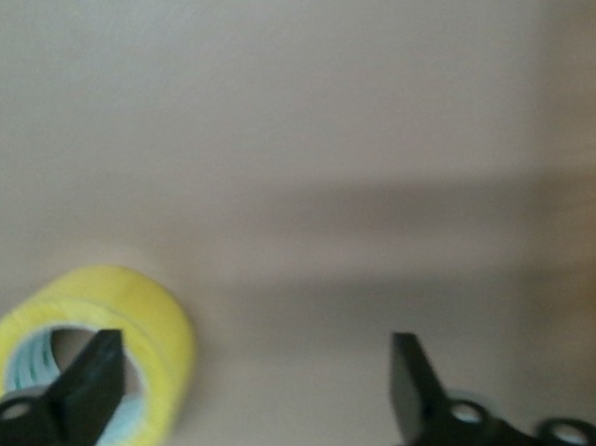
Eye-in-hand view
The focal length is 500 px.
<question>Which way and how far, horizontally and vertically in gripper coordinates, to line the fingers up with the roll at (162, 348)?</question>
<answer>left by 5.9 cm, then down by 4.8 cm</answer>
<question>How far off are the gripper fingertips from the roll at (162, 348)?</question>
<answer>12.2 cm</answer>
